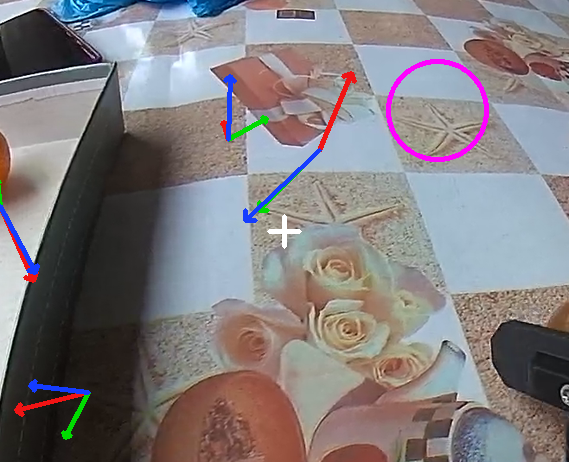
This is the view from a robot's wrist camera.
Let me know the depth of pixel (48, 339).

Looks like 13.7 centimeters.

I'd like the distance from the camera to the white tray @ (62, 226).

The camera is 15.4 centimeters from the white tray @ (62, 226).

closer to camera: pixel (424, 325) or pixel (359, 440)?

Pixel (359, 440), it seems.

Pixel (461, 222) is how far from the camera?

Somewhere near 19.5 centimeters.

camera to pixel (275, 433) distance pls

13.4 centimeters.

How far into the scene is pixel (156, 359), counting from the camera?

The depth is 15.1 centimeters.

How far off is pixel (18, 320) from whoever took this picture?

Around 11.7 centimeters.

